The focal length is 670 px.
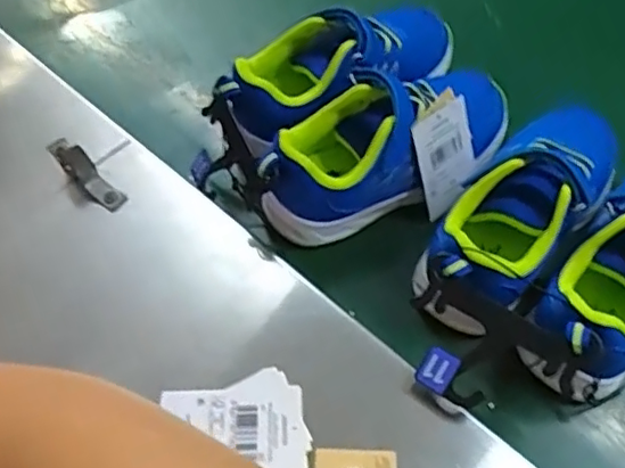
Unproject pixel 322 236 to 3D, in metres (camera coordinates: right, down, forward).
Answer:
(0.007, 0.002, 0.460)

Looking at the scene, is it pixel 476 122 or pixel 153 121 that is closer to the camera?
pixel 476 122

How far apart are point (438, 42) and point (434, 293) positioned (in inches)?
9.36

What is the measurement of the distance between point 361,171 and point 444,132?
67mm

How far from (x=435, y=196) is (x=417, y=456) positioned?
1.579ft

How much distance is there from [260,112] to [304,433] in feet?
0.754

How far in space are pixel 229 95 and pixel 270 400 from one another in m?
0.215

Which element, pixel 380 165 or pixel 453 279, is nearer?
pixel 453 279

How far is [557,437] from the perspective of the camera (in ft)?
1.296

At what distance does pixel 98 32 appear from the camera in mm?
592

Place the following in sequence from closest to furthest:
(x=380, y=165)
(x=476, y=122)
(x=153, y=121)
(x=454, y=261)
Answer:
1. (x=454, y=261)
2. (x=380, y=165)
3. (x=476, y=122)
4. (x=153, y=121)

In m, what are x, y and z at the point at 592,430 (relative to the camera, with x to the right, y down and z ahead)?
(0.170, 0.119, 0.400)

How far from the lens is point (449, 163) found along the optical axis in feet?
1.535

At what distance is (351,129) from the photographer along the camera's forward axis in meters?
0.476

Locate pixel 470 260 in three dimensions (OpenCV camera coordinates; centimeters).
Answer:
(9.1, 1.5, 38.3)

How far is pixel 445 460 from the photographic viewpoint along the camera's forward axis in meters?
0.823

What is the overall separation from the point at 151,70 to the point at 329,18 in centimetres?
16.2

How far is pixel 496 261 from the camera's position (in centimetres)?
39.2

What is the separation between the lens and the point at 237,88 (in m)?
0.466

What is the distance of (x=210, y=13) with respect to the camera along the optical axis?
2.013ft

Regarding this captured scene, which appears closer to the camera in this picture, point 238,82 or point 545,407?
point 545,407

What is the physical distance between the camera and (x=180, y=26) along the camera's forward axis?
608 mm

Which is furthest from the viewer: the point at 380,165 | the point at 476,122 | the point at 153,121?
the point at 153,121
